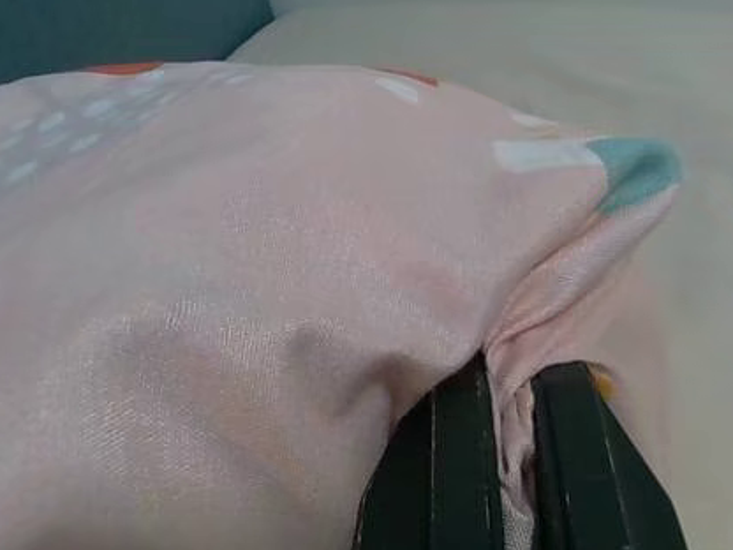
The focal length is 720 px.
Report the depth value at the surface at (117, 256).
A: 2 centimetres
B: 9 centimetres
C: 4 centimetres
B
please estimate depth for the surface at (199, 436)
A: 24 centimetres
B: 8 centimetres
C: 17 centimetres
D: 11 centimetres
B
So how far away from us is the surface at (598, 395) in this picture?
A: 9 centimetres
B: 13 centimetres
A
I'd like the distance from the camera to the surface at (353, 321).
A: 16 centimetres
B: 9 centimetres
B
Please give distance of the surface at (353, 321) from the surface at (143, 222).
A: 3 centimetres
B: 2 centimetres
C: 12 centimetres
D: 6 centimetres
A
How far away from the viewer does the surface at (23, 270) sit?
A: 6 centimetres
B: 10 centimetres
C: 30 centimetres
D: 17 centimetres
B
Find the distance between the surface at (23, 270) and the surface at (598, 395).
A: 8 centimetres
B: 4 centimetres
A
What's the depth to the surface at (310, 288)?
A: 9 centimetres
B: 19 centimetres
A
